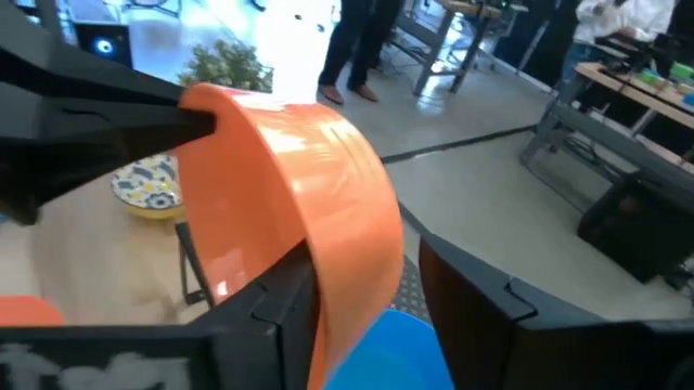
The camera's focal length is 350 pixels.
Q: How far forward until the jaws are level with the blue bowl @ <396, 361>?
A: 5.3 in in the pointing direction.
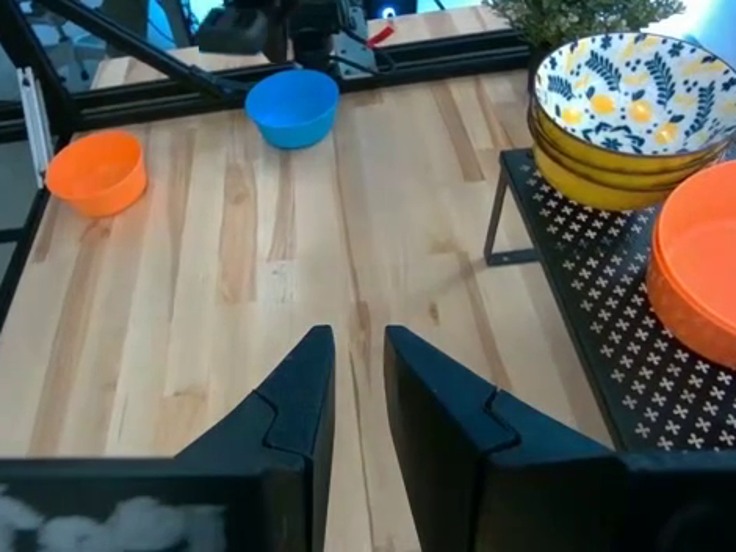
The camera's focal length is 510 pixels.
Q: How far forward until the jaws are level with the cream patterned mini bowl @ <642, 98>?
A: 10.9 in in the pointing direction.
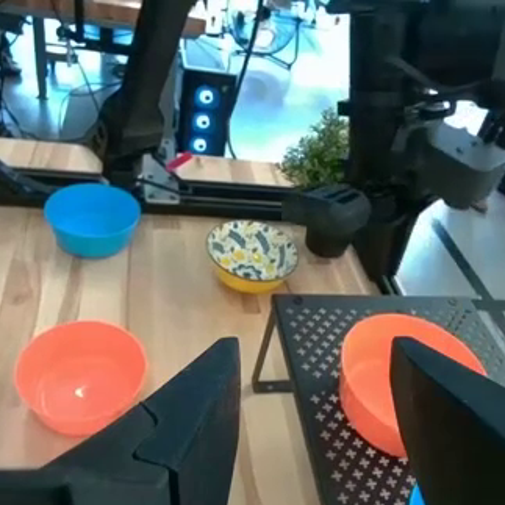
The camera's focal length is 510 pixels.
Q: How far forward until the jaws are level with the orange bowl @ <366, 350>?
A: 9.5 in in the pointing direction.
